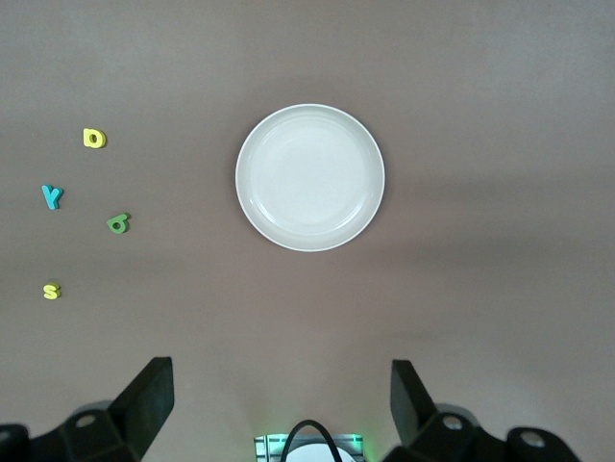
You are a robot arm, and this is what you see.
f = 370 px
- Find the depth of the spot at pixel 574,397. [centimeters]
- 63.6 cm
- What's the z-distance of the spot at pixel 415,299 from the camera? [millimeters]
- 578 mm
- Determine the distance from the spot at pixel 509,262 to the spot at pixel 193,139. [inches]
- 19.4 in
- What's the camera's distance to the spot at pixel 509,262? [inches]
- 21.9 in
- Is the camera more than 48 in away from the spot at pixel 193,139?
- no
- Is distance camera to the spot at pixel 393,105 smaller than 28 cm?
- no
